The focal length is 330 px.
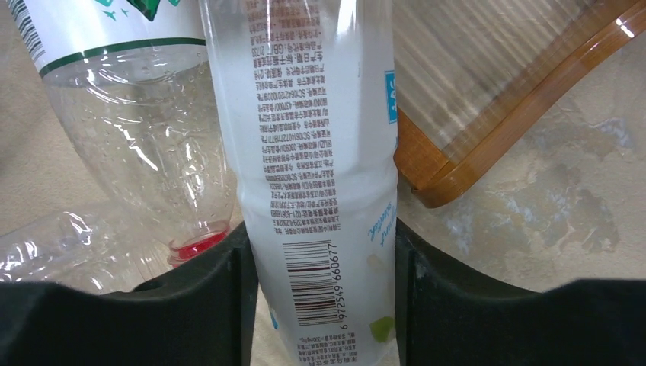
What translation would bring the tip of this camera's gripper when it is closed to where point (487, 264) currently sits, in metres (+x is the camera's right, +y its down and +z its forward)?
(0.087, 0.026, 0.027)

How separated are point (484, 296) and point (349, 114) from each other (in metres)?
0.06

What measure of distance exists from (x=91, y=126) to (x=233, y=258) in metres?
0.07

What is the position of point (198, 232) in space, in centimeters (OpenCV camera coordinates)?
(-5.7, 1.9, 14.3)

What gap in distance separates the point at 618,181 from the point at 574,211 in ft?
0.10

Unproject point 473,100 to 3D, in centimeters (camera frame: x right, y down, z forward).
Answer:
(7.6, -4.6, 17.2)

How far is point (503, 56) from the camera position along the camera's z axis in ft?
0.56

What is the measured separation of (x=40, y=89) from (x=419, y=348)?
211 mm

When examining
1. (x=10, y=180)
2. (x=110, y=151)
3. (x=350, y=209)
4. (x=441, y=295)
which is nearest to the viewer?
(x=441, y=295)

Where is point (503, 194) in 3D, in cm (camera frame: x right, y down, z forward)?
(9.4, 0.4, 17.6)

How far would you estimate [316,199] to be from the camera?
0.317 ft

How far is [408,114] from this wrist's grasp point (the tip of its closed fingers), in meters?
0.07

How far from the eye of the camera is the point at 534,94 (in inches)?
5.27

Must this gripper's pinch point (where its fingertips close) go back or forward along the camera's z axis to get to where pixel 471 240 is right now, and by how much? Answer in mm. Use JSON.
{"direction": "forward", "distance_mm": 27}

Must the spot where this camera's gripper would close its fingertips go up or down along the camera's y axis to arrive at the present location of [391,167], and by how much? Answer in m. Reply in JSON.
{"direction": "up", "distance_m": 0.022}

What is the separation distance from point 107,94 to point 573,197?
222 mm

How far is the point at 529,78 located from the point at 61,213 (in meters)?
0.25

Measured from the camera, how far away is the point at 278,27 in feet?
0.27

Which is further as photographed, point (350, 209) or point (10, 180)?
point (10, 180)

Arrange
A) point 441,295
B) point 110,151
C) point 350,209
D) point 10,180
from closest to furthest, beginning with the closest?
point 441,295 < point 350,209 < point 110,151 < point 10,180

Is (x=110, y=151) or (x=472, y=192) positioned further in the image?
(x=472, y=192)

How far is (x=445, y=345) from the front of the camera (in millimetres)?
71

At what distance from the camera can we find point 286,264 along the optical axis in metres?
0.10

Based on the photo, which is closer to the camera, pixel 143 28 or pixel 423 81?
pixel 143 28

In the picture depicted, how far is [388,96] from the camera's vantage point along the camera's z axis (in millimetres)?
99

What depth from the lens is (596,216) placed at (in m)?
0.18

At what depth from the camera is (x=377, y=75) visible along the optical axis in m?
0.09
